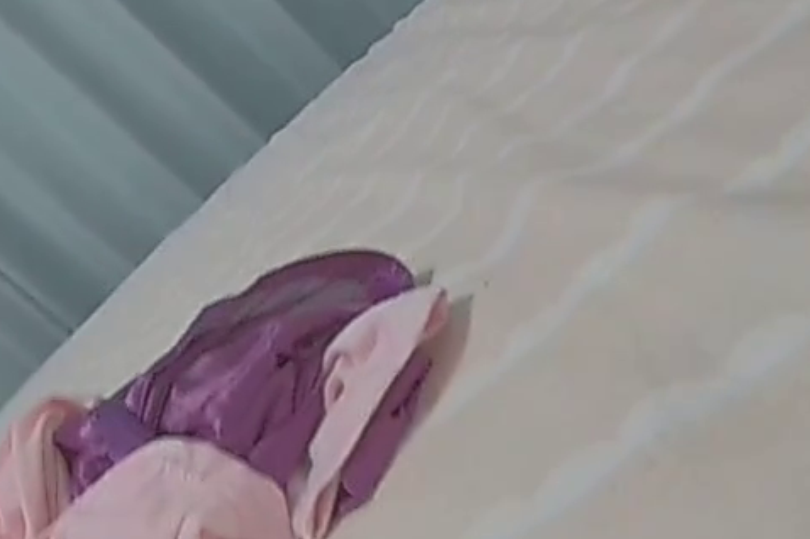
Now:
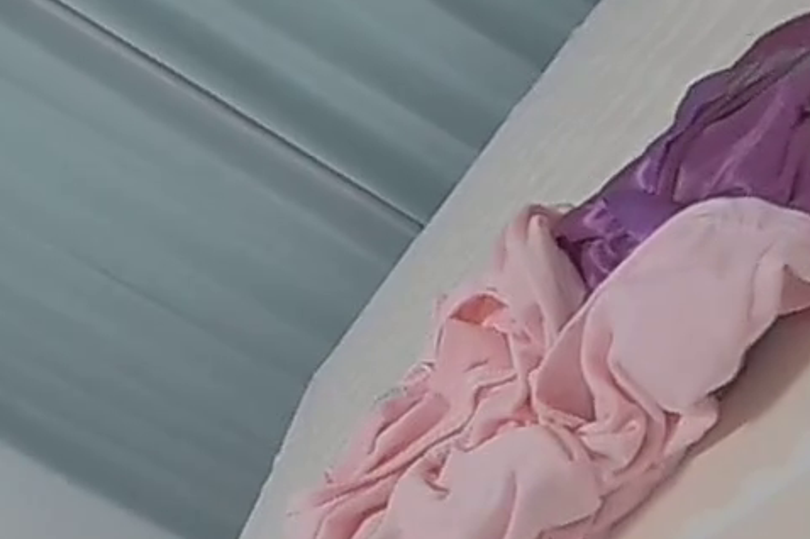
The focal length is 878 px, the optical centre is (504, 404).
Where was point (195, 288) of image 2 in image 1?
out of view
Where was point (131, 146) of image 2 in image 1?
out of view
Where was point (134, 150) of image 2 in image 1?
out of view
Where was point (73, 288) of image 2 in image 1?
out of view
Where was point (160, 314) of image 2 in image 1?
out of view
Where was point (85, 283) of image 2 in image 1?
out of view
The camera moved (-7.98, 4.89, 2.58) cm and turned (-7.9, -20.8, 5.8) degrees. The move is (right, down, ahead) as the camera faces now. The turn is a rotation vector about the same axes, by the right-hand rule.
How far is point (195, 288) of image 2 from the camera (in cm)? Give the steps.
Same point in image 1: out of view, so can't triangulate
Estimated depth ≈ 213.0 cm
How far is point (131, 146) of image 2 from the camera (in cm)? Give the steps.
Same point in image 1: out of view, so can't triangulate
Estimated depth ≈ 186.6 cm
